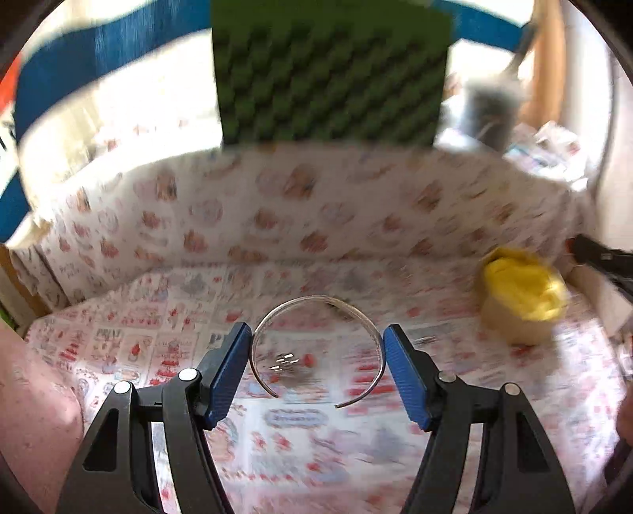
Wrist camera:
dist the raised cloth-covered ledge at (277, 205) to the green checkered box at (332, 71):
13cm
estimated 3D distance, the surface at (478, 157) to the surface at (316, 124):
18cm
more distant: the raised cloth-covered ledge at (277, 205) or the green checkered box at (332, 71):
the raised cloth-covered ledge
